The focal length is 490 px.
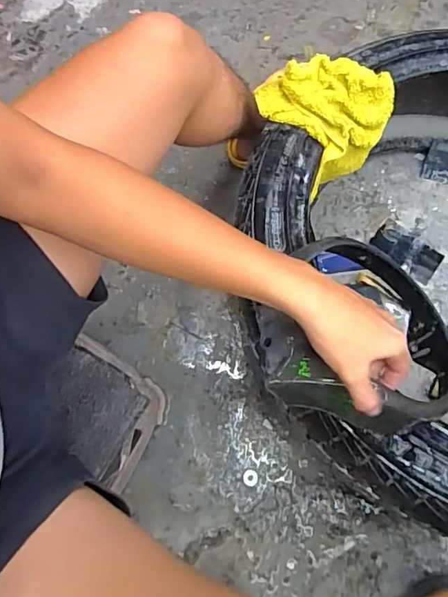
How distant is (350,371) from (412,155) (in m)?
0.638

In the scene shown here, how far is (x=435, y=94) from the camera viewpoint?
81.2 cm

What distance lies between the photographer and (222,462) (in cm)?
74.3

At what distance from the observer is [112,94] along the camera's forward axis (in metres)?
0.414

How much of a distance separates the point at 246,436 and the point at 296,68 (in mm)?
519

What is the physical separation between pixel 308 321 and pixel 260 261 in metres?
0.060

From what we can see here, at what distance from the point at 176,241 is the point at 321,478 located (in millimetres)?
506

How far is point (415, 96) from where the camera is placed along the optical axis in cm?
82.5

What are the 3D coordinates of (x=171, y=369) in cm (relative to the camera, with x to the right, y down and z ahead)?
(-7.5, 9.7, 77.7)

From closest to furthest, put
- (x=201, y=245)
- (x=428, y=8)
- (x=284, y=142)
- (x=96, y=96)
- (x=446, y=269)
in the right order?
(x=201, y=245), (x=96, y=96), (x=284, y=142), (x=446, y=269), (x=428, y=8)

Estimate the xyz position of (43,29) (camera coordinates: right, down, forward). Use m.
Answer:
(-0.386, -0.581, 0.988)

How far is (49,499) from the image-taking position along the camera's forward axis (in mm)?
415

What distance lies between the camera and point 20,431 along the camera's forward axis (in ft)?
1.446

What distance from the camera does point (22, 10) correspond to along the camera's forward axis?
3.283ft

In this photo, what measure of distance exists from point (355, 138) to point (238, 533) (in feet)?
1.803

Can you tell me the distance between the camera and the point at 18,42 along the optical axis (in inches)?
38.16

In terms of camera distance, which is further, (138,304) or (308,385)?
(138,304)

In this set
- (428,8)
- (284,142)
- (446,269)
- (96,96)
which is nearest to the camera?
(96,96)

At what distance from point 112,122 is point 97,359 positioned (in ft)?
0.902

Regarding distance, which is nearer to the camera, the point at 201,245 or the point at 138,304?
the point at 201,245

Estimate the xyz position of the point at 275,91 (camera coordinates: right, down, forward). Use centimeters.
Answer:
(7.1, -28.2, 61.8)

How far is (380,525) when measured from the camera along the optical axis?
2.348 feet
